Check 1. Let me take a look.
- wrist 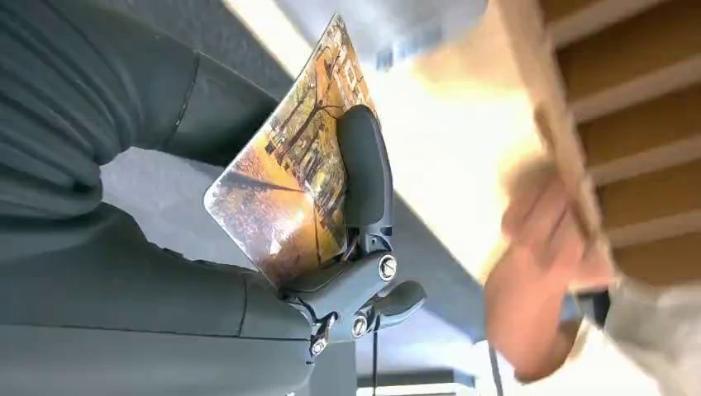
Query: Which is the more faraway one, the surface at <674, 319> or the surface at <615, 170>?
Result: The surface at <674, 319>.
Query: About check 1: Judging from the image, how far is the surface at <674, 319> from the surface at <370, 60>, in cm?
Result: Looks like 59.1 centimeters.
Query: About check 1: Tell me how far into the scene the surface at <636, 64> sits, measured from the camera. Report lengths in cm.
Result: That's 10.8 centimeters.
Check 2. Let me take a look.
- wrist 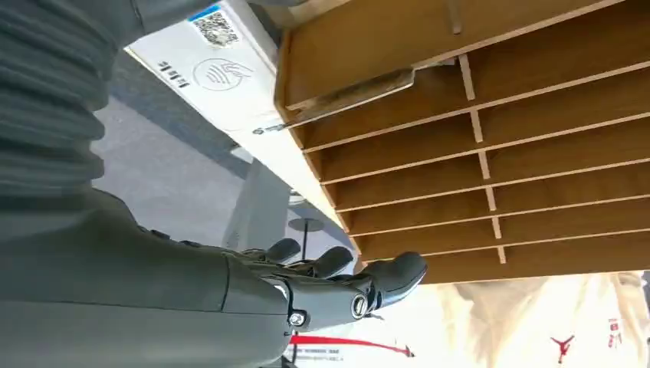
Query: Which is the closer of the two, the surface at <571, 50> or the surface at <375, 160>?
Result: I'd say the surface at <571, 50>.
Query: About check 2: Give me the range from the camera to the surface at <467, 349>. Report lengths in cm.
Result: Approximately 64.3 centimeters.
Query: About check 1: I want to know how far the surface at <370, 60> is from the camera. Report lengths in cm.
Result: That's 18.3 centimeters.
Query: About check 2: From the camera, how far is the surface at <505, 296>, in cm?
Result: Estimated at 64.5 centimeters.
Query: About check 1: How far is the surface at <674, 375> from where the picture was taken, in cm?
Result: Estimated at 47.0 centimeters.
